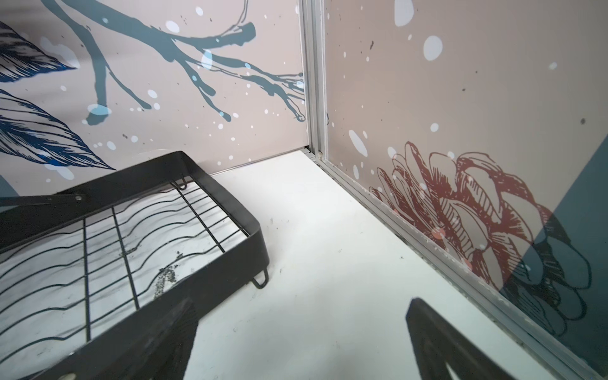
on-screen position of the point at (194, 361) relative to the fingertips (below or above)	below
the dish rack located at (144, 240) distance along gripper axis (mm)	163
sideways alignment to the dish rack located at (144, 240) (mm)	left: 207
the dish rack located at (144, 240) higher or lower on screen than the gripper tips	higher
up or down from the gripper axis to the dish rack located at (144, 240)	down
